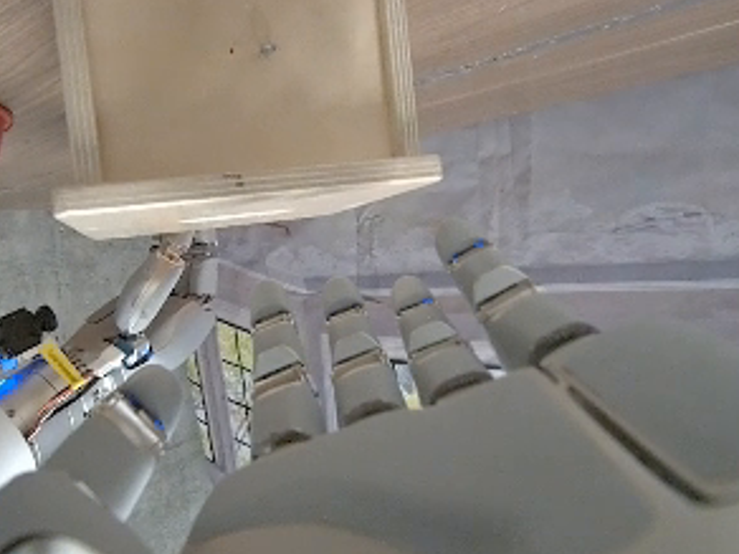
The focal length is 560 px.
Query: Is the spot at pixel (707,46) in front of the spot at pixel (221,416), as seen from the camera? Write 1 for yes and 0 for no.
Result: 1
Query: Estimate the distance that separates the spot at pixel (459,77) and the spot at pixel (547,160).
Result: ~0.252 metres
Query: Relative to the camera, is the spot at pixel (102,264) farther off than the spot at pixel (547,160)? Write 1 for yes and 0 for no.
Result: 1
